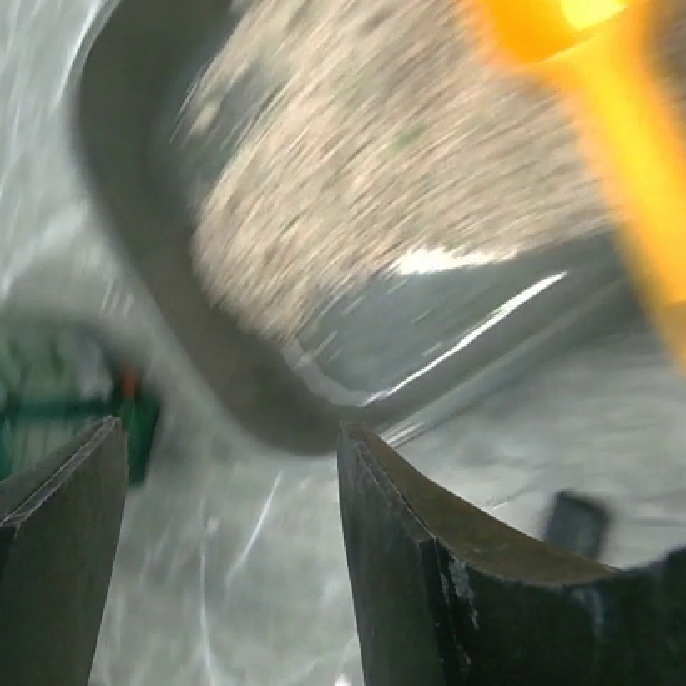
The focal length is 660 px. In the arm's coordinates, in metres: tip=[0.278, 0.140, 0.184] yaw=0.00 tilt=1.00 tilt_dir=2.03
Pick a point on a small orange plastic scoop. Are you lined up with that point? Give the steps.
Small orange plastic scoop: pixel (568, 17)
Spot straight below the gripper: (467, 387)
Error right in the image ~ 0.052 m
Error up in the image ~ 0.125 m
Image right, in the arm's axes = (cos(yaw), sin(yaw)) = (cos(0.00), sin(0.00)) = (1.000, 0.000)
Image up, in the arm's axes = (-sin(yaw), cos(yaw)) = (0.000, 1.000)
Move = error right * image right + error up * image up = 0.052 * (1.000, 0.000) + 0.125 * (0.000, 1.000) = (0.052, 0.125) m
New position = tip + move = (0.278, 0.140) + (0.052, 0.125) = (0.330, 0.265) m
Length of the move = sqrt(0.052**2 + 0.125**2) = 0.135 m
Lined up (within 0.02 m)? 0.135 >= 0.02, so no
